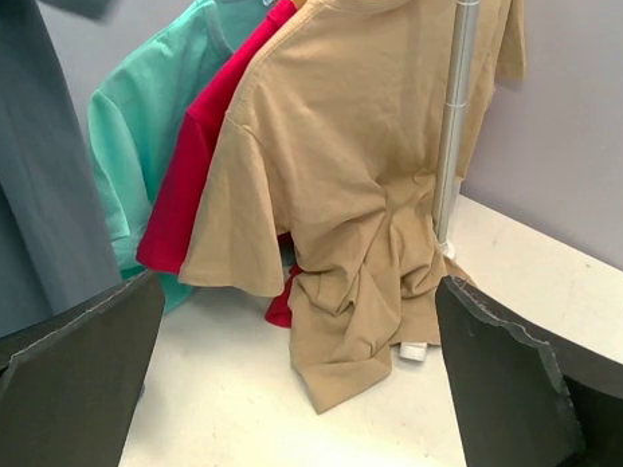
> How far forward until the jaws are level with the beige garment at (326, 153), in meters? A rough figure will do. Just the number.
0.34
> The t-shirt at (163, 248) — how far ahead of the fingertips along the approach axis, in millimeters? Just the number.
251
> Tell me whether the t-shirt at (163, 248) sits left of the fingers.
Yes.
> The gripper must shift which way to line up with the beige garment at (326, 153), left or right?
right
